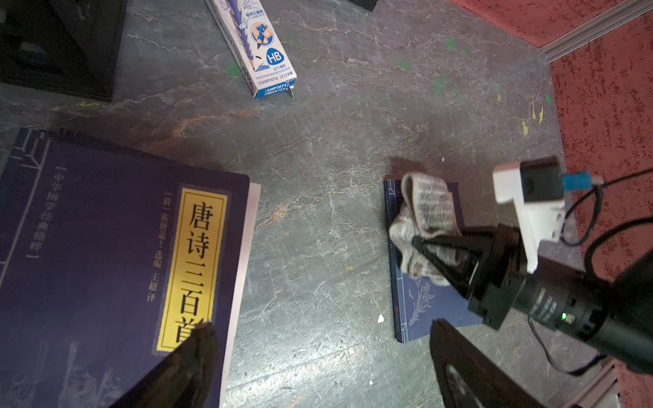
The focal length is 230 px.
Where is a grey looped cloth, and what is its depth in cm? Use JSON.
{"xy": [425, 218], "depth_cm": 26.6}
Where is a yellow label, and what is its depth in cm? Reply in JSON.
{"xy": [202, 207], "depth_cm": 13.6}
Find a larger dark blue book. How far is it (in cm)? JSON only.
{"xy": [126, 228], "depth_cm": 13.7}
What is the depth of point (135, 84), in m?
0.19
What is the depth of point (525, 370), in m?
0.39
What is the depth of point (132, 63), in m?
0.20
